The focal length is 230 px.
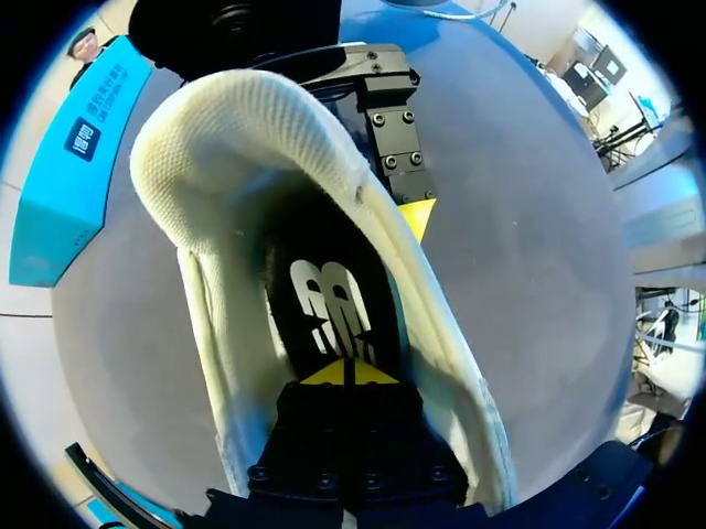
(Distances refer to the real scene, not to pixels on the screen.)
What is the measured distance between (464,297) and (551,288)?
0.290 feet

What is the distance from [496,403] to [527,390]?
0.109 ft

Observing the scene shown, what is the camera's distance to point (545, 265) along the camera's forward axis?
13.9 centimetres

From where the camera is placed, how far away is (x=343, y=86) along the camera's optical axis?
7.7cm

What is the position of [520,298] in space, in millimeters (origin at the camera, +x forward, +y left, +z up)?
(137, -124, -21)

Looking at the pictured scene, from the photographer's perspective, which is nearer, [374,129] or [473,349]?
[374,129]

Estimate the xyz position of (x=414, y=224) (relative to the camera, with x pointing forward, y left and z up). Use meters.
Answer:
(0.098, -0.028, 0.020)

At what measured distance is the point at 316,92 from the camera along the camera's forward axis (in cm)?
7.9

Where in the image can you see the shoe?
(243,121)

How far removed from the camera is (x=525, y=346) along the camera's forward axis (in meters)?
0.134

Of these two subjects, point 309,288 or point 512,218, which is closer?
point 309,288

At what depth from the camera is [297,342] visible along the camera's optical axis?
0.371 feet

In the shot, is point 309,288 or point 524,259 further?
point 524,259

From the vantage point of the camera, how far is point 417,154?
0.089 m

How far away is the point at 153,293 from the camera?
14.2 cm

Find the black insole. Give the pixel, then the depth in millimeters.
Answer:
[331, 298], 108 millimeters

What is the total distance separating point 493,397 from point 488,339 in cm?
4.9

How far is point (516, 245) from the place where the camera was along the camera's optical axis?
0.141 meters
